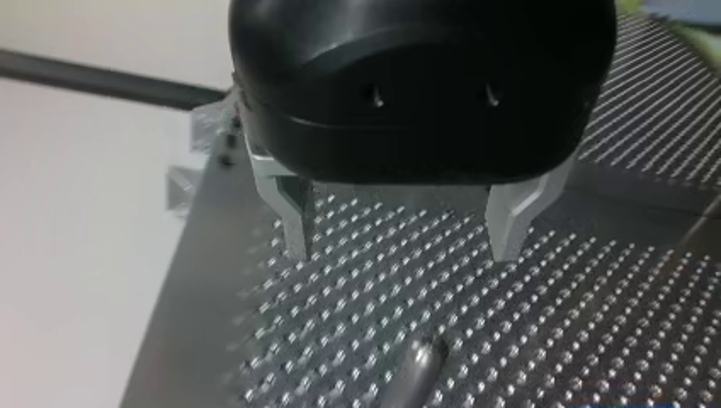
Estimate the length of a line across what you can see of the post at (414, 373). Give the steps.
Physical size: about 1.1 cm
Edge pixels: (399, 366), (434, 384)
Apparent size = sqrt((434 - 399)^2 + (384 - 366)^2) = 39 px
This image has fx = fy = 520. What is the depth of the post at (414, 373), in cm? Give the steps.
Depth = focal length * physical size / apparent size = 520 * 1.1 / 39 = 14.7 cm
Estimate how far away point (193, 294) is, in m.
0.327
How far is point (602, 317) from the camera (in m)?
0.396
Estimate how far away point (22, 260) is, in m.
0.331
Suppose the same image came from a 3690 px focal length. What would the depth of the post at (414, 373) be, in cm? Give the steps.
Depth = focal length * physical size / apparent size = 3690 * 1.1 / 39 = 104.1 cm
